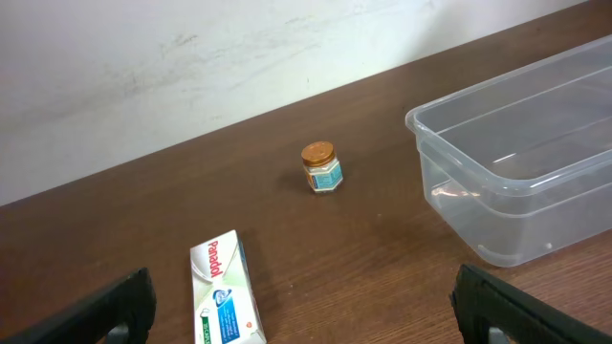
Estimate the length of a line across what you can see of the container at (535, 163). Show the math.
Actual size ≈ 15.9 cm
Opposite edges: (502, 74), (566, 245)
Size in the image = √((566 − 502)² + (245 − 74)²) = 183 px
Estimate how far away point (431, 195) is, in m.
0.31
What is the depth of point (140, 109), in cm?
56.6
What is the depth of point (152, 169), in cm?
55.0
